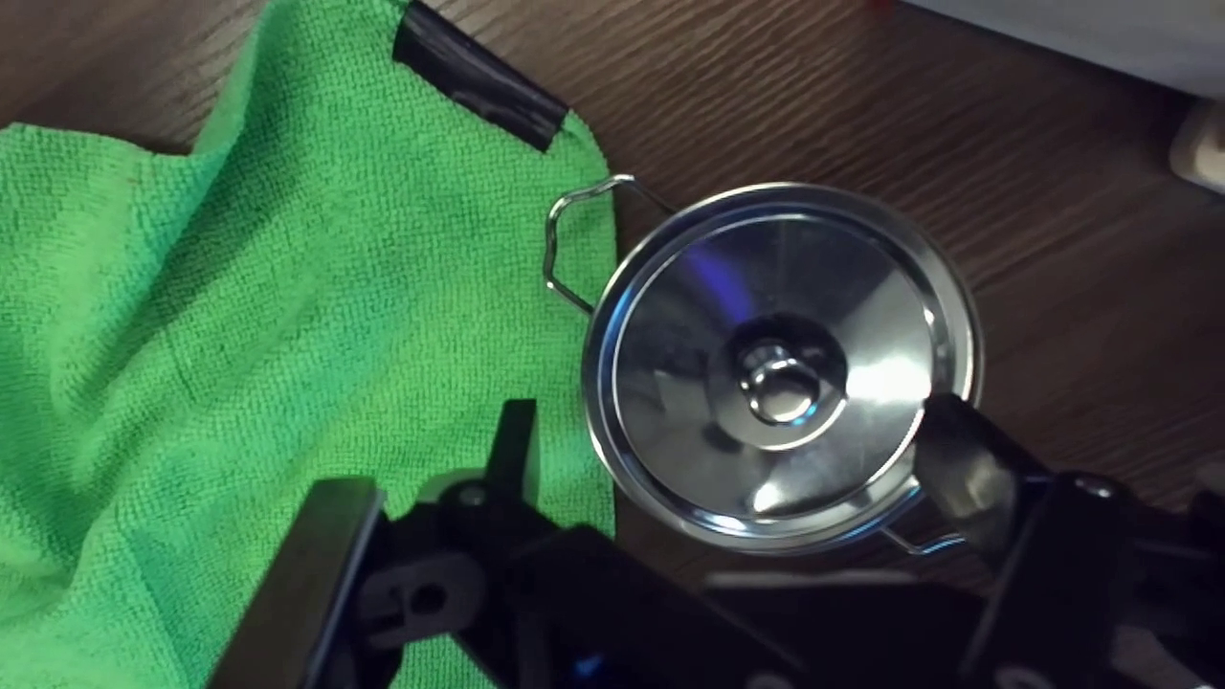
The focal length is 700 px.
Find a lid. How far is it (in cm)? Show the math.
Position in the image: (785, 326)
Opposite edges: (680, 529), (873, 201)
Apparent span = √((873 − 680)² + (529 − 201)²) = 381 px
Physical span ≈ 10.4 cm
Depth = focal length × physical span / apparent span = 700 × 10.4 / 381 = 19.1 cm
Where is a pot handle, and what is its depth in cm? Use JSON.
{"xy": [623, 180], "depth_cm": 17.9}
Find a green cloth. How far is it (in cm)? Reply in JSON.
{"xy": [282, 317], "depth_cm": 20.8}
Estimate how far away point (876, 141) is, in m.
0.198
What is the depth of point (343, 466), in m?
0.226
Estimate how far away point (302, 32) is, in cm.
18.9
